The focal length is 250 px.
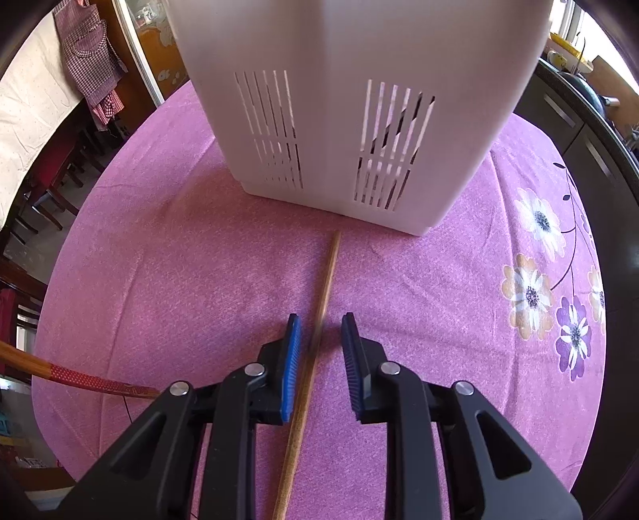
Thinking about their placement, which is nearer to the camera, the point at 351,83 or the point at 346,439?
the point at 351,83

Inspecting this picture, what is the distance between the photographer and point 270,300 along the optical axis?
0.446ft

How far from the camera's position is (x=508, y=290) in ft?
0.43

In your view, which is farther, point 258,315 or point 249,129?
point 258,315

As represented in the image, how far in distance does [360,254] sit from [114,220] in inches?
8.60

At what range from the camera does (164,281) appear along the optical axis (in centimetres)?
14.3

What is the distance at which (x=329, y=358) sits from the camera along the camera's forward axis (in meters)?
0.12

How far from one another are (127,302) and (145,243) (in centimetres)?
4.8

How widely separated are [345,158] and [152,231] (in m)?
0.15

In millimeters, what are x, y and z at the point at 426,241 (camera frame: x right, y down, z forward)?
(70, -14, 147)

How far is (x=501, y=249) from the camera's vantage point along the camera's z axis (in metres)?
0.14

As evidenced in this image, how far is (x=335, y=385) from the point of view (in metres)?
0.12

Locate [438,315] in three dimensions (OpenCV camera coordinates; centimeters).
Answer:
(7.0, 3.0, 12.8)

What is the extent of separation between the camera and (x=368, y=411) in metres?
0.07

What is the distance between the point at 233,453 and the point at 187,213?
0.16 m

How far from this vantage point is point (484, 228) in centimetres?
15.0
